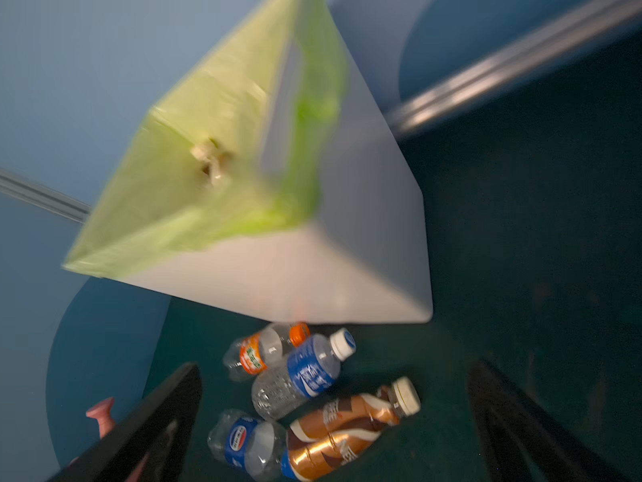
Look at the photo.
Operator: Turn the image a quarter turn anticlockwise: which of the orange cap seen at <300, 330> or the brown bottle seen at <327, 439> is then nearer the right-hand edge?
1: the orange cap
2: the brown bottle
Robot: 2: the brown bottle
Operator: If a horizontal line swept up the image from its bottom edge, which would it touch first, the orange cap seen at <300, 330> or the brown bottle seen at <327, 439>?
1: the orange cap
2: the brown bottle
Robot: 2: the brown bottle
